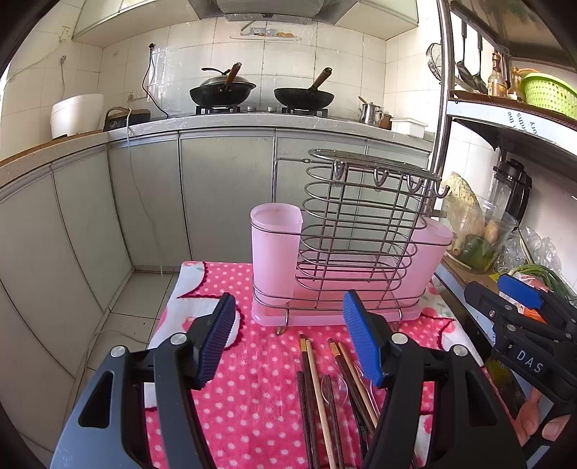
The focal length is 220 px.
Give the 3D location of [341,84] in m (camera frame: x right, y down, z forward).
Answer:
(0.340, -0.994, 1.163)

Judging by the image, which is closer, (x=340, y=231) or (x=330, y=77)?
(x=340, y=231)

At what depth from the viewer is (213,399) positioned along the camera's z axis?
19.5 centimetres

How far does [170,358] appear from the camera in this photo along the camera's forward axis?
61 millimetres

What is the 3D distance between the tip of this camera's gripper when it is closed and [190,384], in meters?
0.08

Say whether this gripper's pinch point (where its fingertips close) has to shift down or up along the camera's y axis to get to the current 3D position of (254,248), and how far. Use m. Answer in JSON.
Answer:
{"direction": "up", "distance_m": 0.022}

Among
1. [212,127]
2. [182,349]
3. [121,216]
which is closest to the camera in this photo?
[182,349]

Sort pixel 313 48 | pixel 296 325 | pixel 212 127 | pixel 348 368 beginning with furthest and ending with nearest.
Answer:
pixel 313 48 > pixel 212 127 > pixel 296 325 > pixel 348 368

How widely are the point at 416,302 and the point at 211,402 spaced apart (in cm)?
32.1

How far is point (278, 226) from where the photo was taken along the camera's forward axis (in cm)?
23.2

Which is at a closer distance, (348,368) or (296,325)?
(348,368)

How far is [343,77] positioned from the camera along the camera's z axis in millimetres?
1136

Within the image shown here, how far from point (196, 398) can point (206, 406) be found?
16 mm

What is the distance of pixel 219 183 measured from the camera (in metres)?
0.86

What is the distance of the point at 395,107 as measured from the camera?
1116 millimetres

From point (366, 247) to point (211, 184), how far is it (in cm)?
81.7

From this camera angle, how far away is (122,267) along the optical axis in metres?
0.89

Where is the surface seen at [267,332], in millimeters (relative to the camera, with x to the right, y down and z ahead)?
(-31, 136, 296)

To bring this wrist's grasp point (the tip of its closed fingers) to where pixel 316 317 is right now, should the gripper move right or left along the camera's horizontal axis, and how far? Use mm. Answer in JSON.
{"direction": "right", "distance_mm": 37}

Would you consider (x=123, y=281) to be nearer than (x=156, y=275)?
Yes

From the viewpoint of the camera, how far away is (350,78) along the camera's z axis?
3.751 ft

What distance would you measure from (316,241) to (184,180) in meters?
0.67

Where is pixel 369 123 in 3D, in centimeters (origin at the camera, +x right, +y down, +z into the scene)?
(43.4, -62.1, 103.2)

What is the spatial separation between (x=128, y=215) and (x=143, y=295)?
0.40m

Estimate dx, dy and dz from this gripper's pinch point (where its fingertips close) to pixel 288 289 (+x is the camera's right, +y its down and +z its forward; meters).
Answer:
(-0.001, 0.032, 0.151)

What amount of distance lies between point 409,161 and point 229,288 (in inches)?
38.58

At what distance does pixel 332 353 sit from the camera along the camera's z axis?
0.889ft
